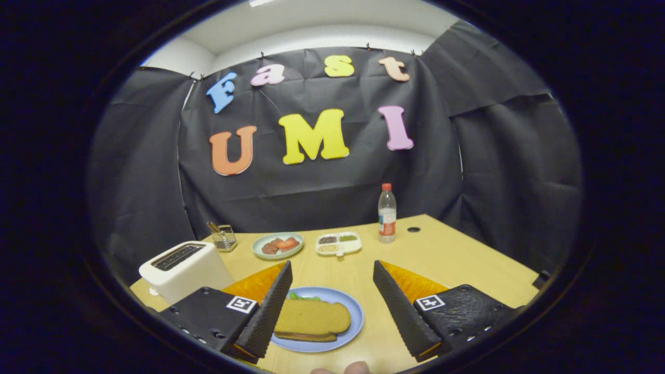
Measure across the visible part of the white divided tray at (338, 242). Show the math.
Actual span ≈ 16.5 cm
Edge pixels: (315, 247), (361, 242)
Span in pixels = sqrt((361 - 315)^2 + (247 - 242)^2) = 46 px
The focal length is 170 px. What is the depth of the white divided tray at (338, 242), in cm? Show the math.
Distance = focal length * actual span / span in pixels = 170 * 16.5 / 46 = 61.0 cm
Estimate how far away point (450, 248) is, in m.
0.408
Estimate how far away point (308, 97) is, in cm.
81.1
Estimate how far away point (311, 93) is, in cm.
80.8
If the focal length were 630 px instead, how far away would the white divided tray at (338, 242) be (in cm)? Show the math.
Distance = focal length * actual span / span in pixels = 630 * 16.5 / 46 = 226.0 cm
